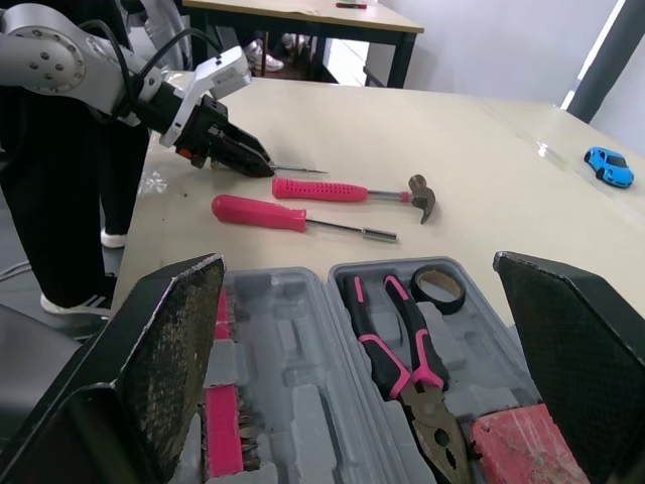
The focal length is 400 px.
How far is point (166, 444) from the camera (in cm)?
6.5
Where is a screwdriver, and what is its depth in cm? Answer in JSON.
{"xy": [229, 209], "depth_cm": 36.0}
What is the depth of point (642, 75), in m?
0.738
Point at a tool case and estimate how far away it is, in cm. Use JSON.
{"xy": [294, 358], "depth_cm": 25.0}
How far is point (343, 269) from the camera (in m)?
0.311
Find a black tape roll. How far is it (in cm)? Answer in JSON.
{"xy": [428, 274], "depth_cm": 32.6}
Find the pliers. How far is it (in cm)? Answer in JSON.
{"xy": [417, 390], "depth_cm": 24.3}
